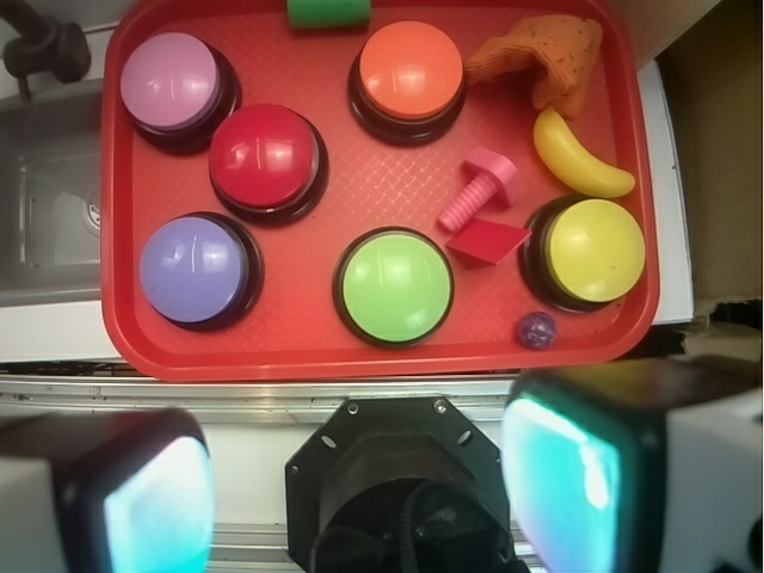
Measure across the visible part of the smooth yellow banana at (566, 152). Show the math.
Actual size: about 8.5 cm
Edge pixels: (534, 125), (620, 197)
Size in pixels = sqrt((620 - 534)^2 + (197 - 125)^2) = 112 px
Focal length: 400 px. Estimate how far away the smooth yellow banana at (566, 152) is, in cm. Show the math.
Depth = focal length * actual size / size in pixels = 400 * 8.5 / 112 = 30.4 cm
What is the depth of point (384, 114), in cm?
27.0
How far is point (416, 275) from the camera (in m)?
0.259
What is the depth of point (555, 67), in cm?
22.8
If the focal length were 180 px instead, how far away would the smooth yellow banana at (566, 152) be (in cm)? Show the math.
Depth = focal length * actual size / size in pixels = 180 * 8.5 / 112 = 13.7 cm
